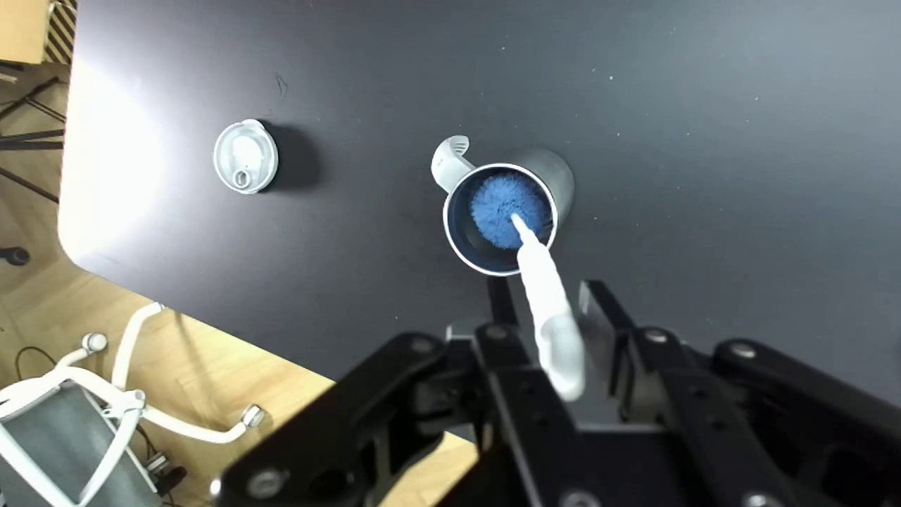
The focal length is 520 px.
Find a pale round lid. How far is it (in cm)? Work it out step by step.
Pixel: (246, 156)
Opposite edges: (229, 125), (262, 190)
Size in pixels = √((262 - 229)² + (190 - 125)²) = 73 px
Actual size ≈ 9.3 cm
Distance from the camera = focal length · actual size / size in pixels = 520 · 9.3 / 73 = 66.2 cm
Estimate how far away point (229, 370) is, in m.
1.682
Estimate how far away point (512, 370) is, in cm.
10.4
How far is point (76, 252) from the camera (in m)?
0.788
